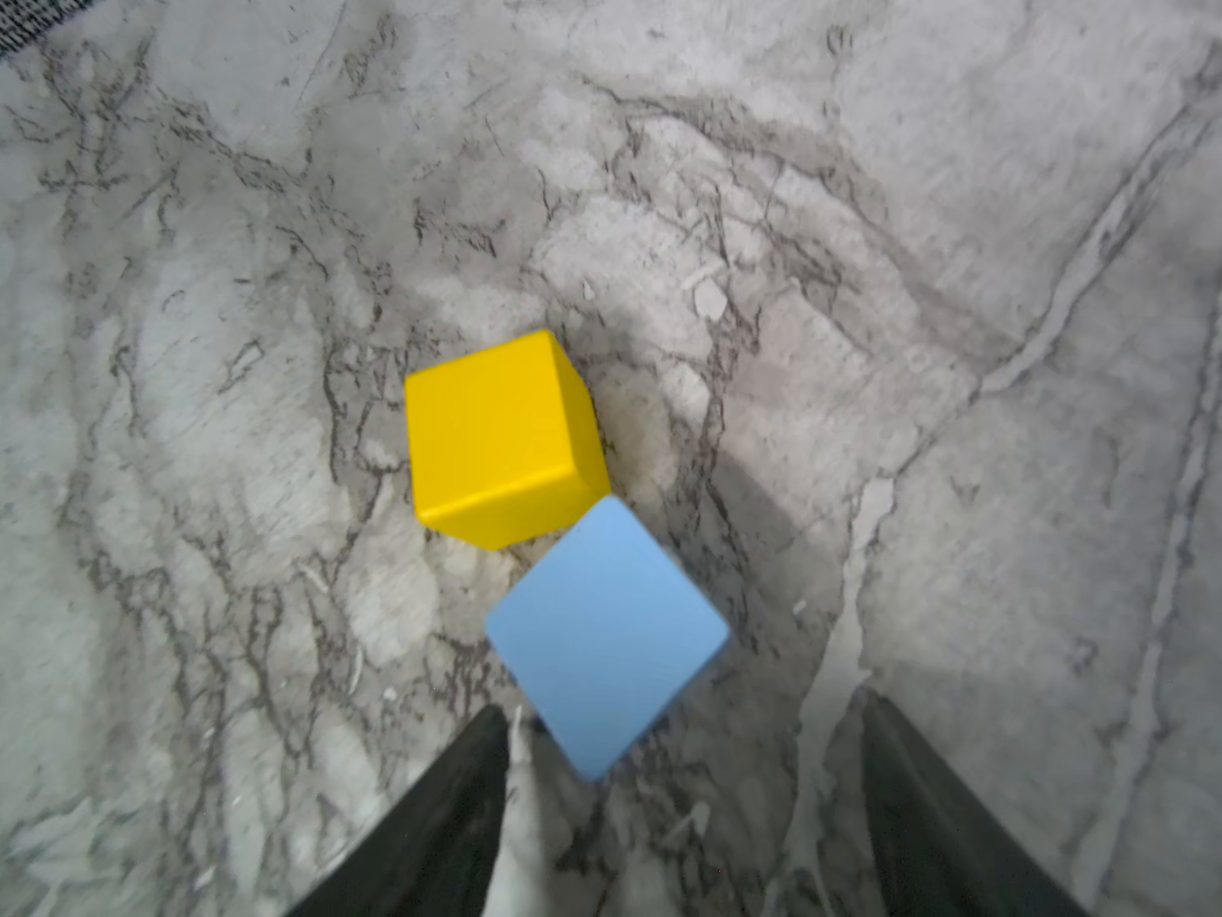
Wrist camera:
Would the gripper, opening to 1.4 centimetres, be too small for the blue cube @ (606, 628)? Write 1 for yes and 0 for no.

1

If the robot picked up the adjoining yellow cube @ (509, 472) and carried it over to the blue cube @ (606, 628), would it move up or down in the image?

down

